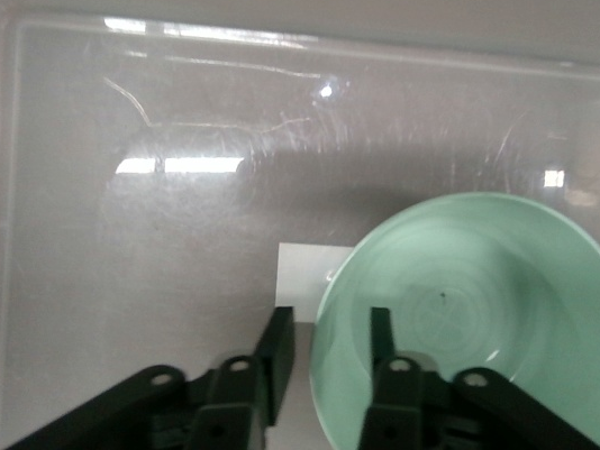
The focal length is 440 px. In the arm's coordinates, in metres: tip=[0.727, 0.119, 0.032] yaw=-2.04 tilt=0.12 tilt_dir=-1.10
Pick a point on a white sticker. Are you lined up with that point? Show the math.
White sticker: at (303, 272)
Where the gripper would land: (330, 338)
Gap right in the image ≈ -0.011 m
Gap up in the image ≈ 0.024 m
Image right, in the arm's axes = (cos(yaw), sin(yaw)) = (cos(-2.04), sin(-2.04)) = (-0.452, -0.892)
Image up, in the arm's axes = (-sin(yaw), cos(yaw)) = (0.892, -0.452)
Move = gap right × image right + gap up × image up = -0.011 × (-0.452, -0.892) + 0.024 × (0.892, -0.452) = (0.026, -0.001) m
Target = tip + move = (0.727, 0.119) + (0.026, -0.001) = (0.753, 0.118) m
Length of the move = √(0.026² + (-0.001)²) = 0.026 m
Lined up (within 0.02 m)? 0.026 ≥ 0.02, so no
